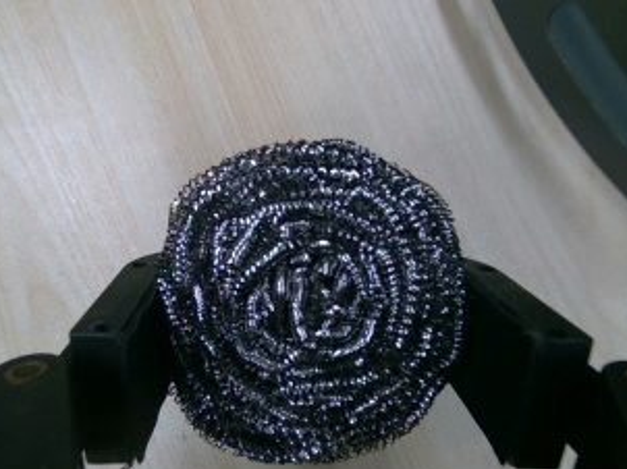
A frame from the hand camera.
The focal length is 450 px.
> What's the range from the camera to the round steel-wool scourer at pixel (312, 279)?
0.075 metres.
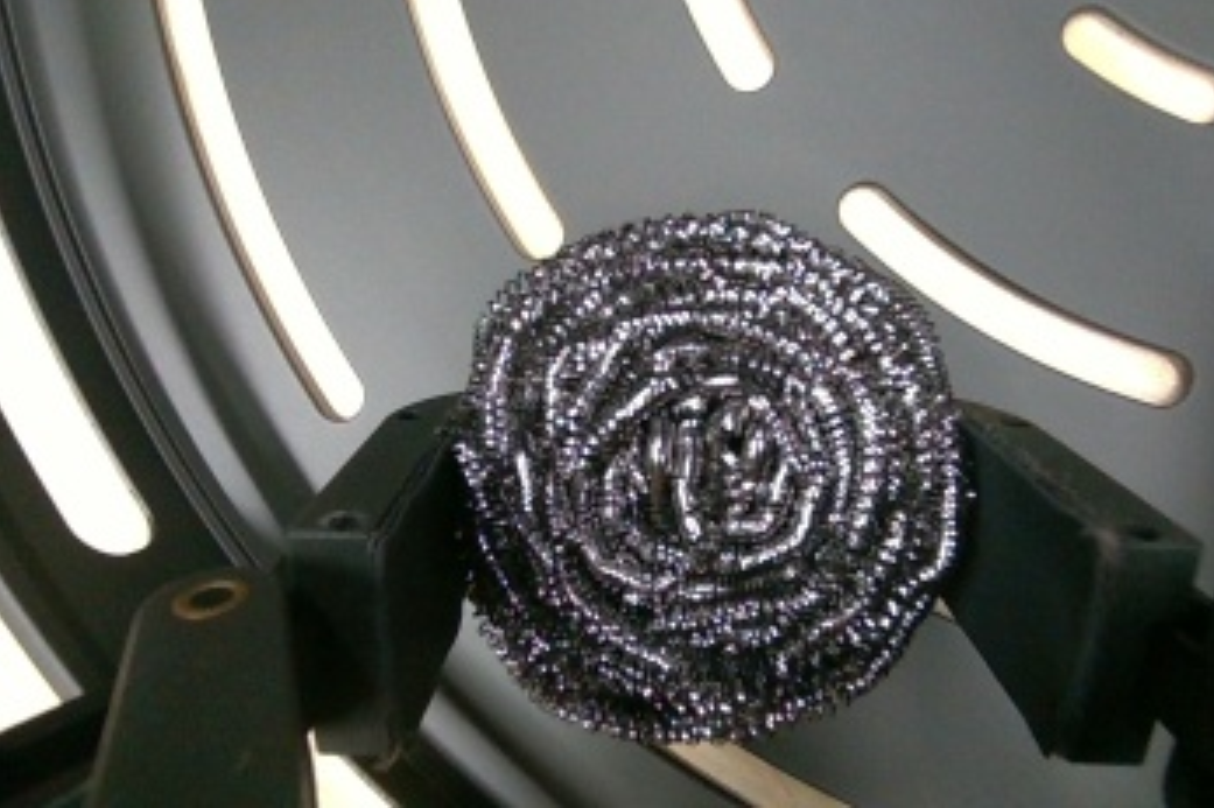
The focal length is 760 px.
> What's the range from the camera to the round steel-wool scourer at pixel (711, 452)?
0.077 metres.
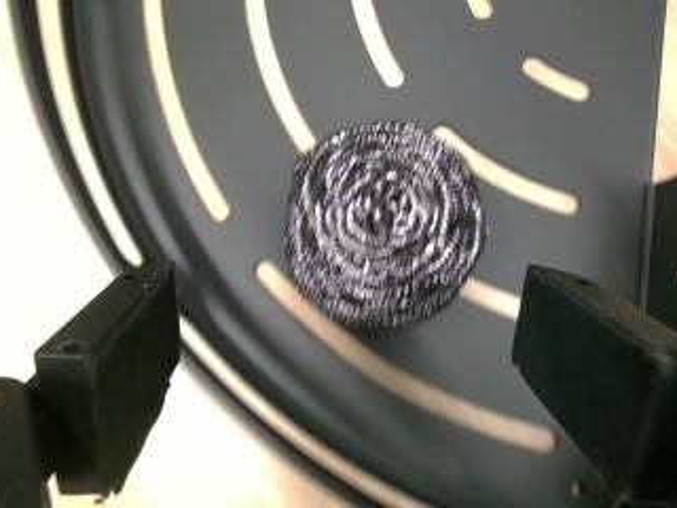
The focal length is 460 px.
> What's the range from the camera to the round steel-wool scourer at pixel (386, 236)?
0.130 metres.
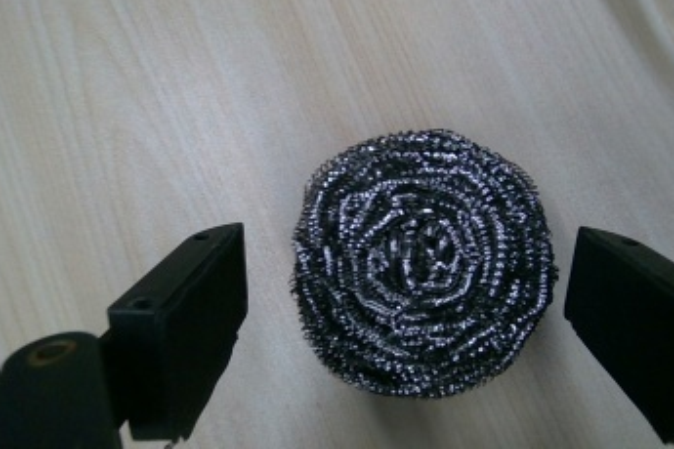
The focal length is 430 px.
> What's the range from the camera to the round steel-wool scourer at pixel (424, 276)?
0.087 metres.
